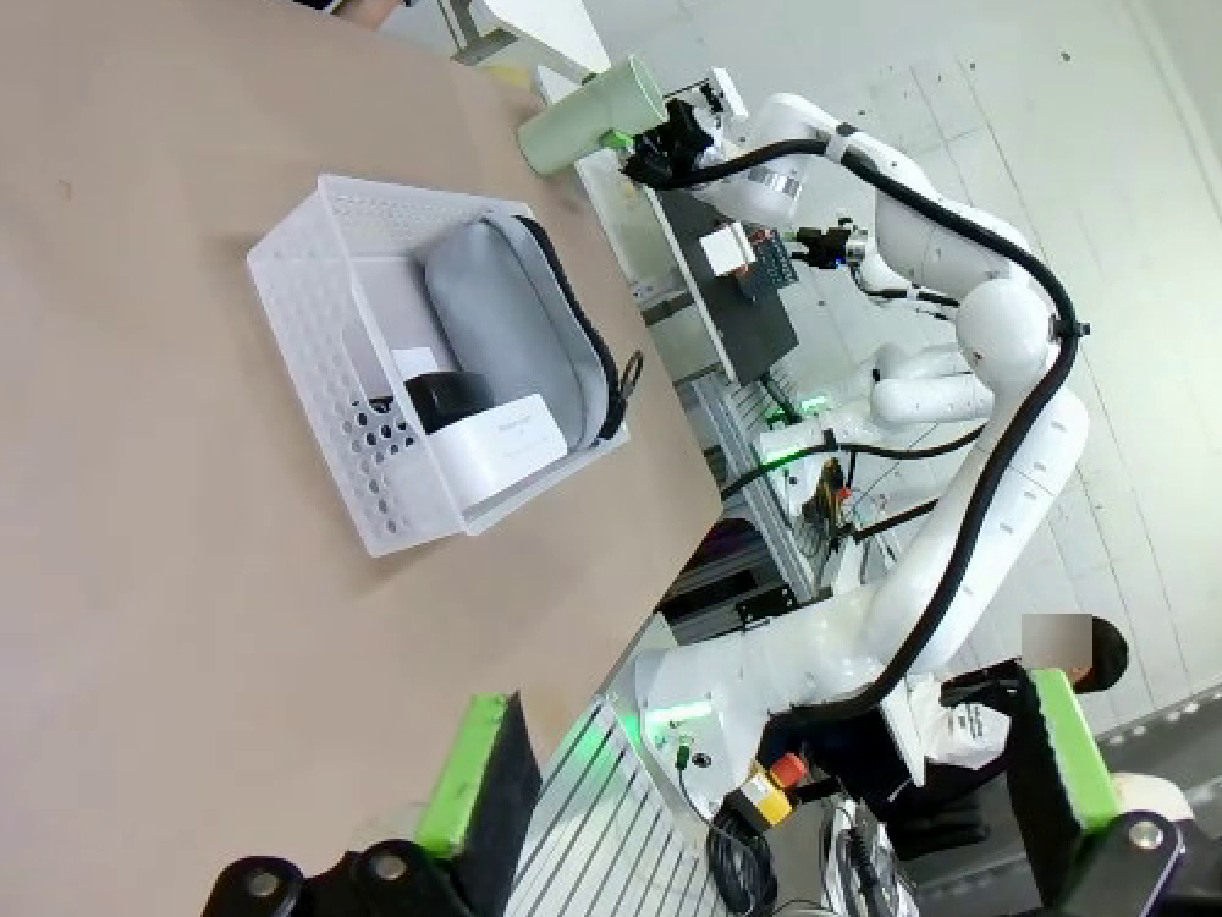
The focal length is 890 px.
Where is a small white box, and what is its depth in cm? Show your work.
Position in the image: (494, 448)
Opposite edges: (481, 411), (517, 483)
Size in the image = √((517 - 481)² + (483 - 411)²) = 80 px
Real size ≈ 4.8 cm
Depth = focal length × real size / size in the image = 890 × 4.8 / 80 = 53.4 cm
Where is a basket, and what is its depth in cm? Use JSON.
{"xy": [338, 272], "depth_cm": 44.0}
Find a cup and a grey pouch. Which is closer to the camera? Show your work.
Cup: at (614, 106), depth ≈ 95.7 cm
Grey pouch: at (516, 326), depth ≈ 64.1 cm
Compare the depths: 64.1 < 95.7
Answer: grey pouch
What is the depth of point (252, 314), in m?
0.457
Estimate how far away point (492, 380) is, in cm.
64.6
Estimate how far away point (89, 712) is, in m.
0.274
